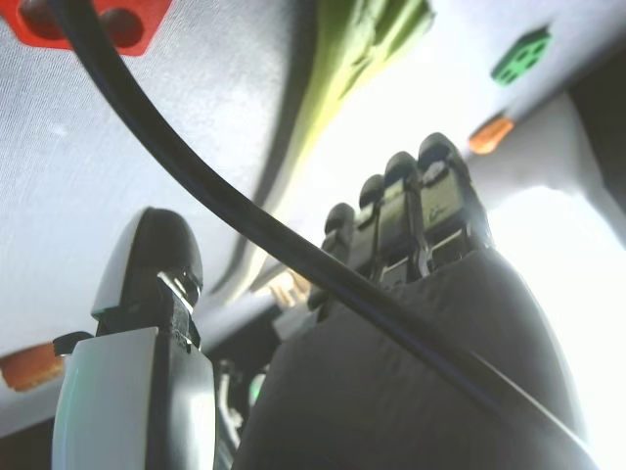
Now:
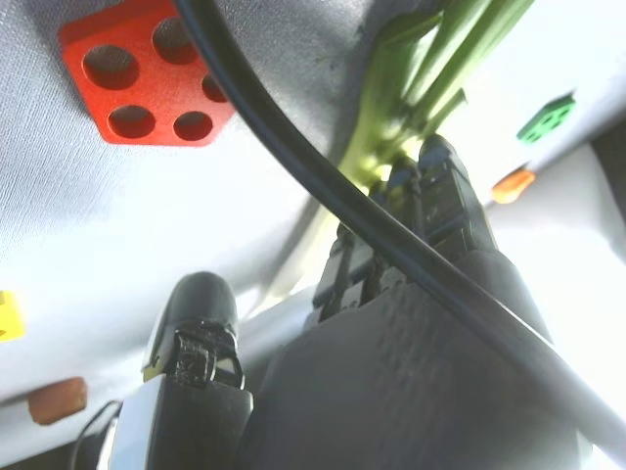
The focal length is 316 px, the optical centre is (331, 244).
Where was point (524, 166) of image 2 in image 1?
[502, 114]
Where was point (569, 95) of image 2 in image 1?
[544, 28]
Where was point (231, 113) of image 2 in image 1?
[163, 11]
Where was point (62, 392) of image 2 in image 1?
[35, 357]
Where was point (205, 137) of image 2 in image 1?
[139, 43]
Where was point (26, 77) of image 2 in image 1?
out of view
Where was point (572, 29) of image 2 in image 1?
out of view
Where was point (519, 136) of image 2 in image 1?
[493, 75]
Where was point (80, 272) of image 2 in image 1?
[28, 217]
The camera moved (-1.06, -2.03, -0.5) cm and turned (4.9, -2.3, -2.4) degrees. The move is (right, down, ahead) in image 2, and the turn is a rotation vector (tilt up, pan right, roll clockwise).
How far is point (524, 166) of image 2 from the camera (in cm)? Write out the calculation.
Same point in image 1: (502, 114)
Lens distortion: small
Without the rotation = (502, 114) rotated by (-4.9, 2.3, 2.4) degrees = (518, 149)
Parallax in y = 149 - 166 = -17 px
Pixels from centre = 149 - 244 = -95 px
Depth = (focal length * move down - pixels from centre * move ahead) / parallax = (316 * (-2.03) - (-95) * (-0.5)) / (-17) = (-641.48 - 47.5) / (-17) = -688.98 / (-17) = 40.5 cm
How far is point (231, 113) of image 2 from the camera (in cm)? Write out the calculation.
Same point in image 1: (163, 11)
Lens distortion: small
Without the rotation = (163, 11) rotated by (-4.9, 2.3, 2.4) degrees = (196, 48)
Parallax in y = 48 - 113 = -65 px
Pixels from centre = 48 - 244 = -196 px
Depth = (focal length * move down - pixels from centre * move ahead) / parallax = (316 * (-2.03) - (-196) * (-0.5)) / (-65) = (-641.48 - 98) / (-65) = -739.48 / (-65) = 11.4 cm
